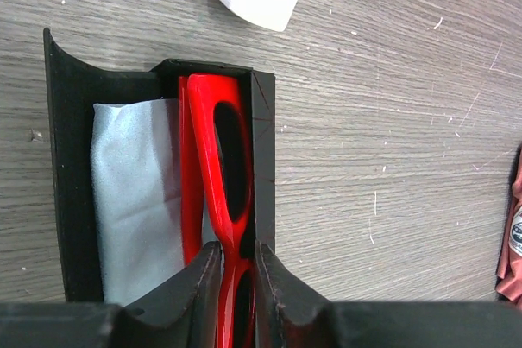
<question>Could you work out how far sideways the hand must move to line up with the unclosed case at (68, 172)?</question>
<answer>My estimate is 2.2 in to the left.</answer>
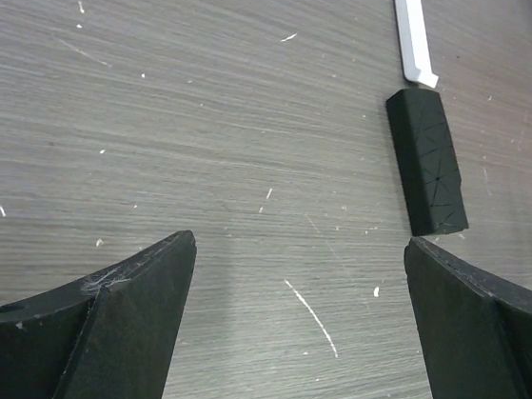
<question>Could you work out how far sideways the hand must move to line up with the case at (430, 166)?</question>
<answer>My estimate is 5.2 in to the right.</answer>
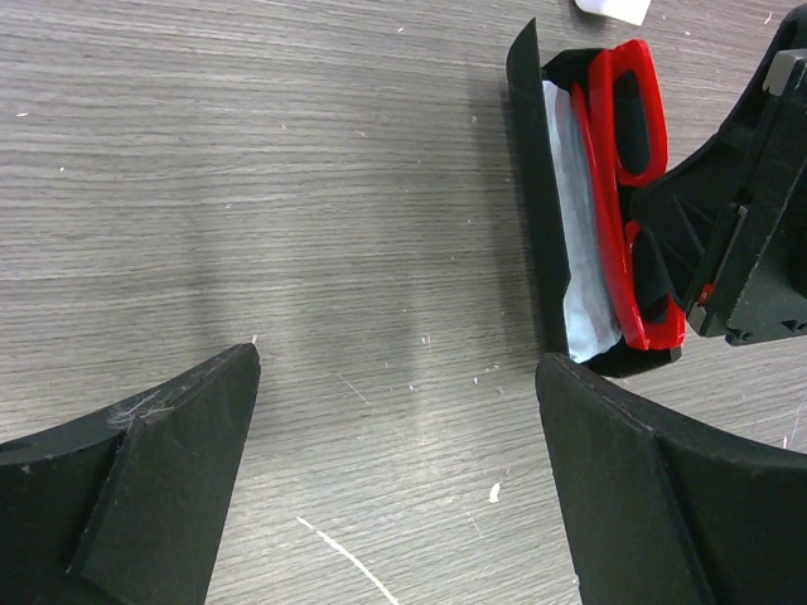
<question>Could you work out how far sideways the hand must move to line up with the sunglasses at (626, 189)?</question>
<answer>My estimate is 4.3 in to the right.</answer>
